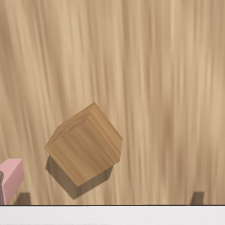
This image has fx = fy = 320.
> gripper axis vs the cube near (85,145): inside 1 cm?
no
